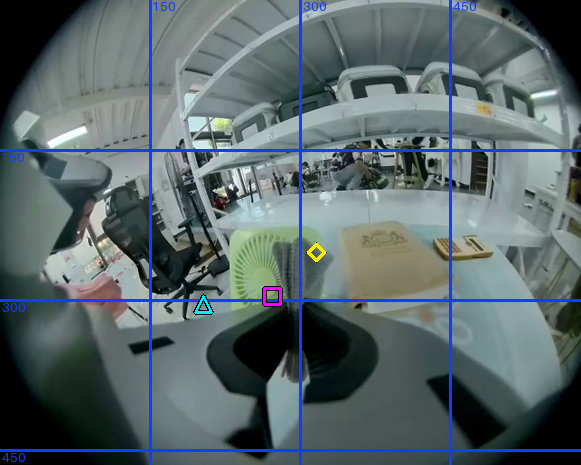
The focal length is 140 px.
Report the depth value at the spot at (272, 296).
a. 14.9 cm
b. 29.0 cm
a. 14.9 cm
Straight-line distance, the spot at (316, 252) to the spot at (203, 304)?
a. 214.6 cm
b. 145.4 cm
b. 145.4 cm
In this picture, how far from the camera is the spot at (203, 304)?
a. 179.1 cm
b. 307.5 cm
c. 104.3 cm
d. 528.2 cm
c. 104.3 cm
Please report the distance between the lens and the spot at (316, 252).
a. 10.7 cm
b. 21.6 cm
a. 10.7 cm
